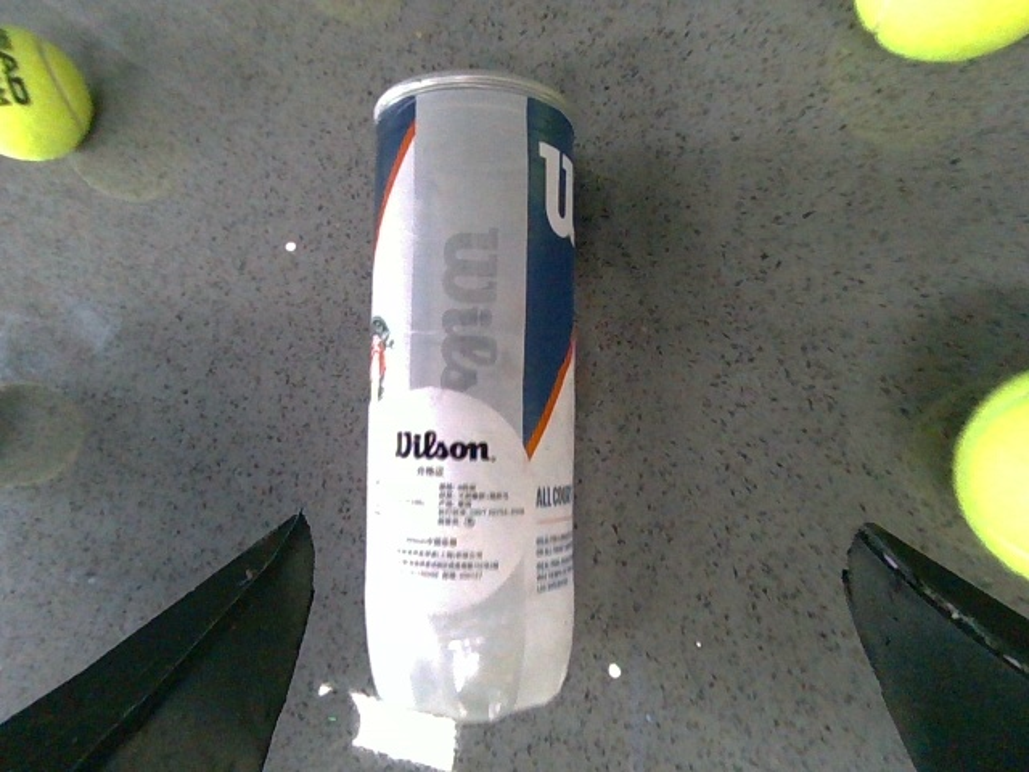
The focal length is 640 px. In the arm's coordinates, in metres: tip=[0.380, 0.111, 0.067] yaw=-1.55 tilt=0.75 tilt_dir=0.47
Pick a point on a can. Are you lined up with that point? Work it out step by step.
Can: at (473, 277)
Going straight down, the gripper lands at: (686, 508)
Gap right in the image ≈ -0.056 m
Gap up in the image ≈ 0.072 m
Image right, in the arm's axes = (cos(yaw), sin(yaw)) = (cos(-1.55), sin(-1.55)) = (0.021, -1.000)
Image up, in the arm's axes = (-sin(yaw), cos(yaw)) = (1.000, 0.021)
Move = gap right × image right + gap up × image up = -0.056 × (0.021, -1.000) + 0.072 × (1.000, 0.021) = (0.071, 0.058) m
Goal = tip + move = (0.380, 0.111) + (0.071, 0.058) = (0.451, 0.169) m
Distance to move = √(0.071² + 0.058²) = 0.092 m
Lined up (within 0.02 m)? 0.092 ≥ 0.02, so no
